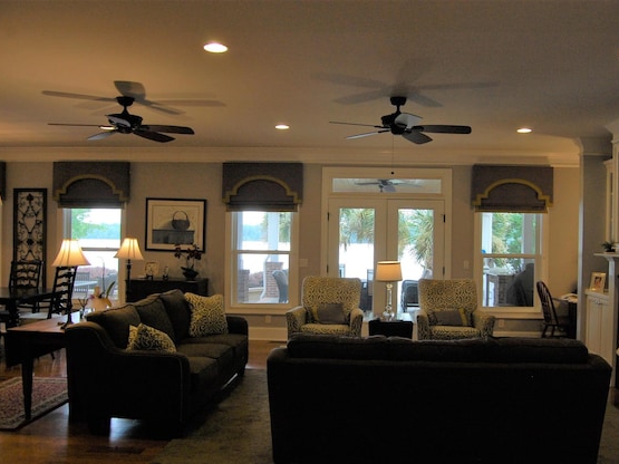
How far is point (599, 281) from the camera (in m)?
5.727
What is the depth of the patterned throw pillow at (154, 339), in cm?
377.1
